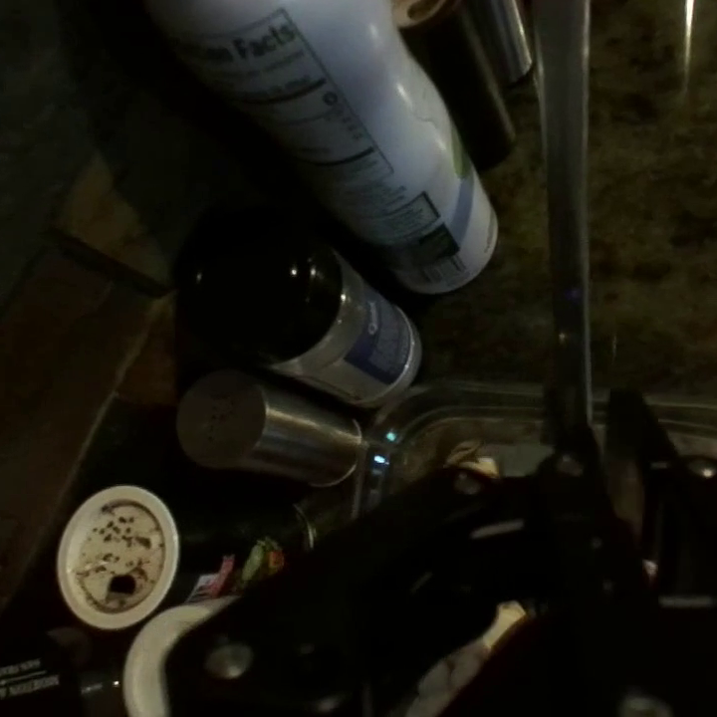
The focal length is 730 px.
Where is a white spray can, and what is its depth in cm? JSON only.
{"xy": [371, 149], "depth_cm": 20.4}
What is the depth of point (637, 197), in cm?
29.8
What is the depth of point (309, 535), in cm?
28.3
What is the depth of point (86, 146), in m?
0.179
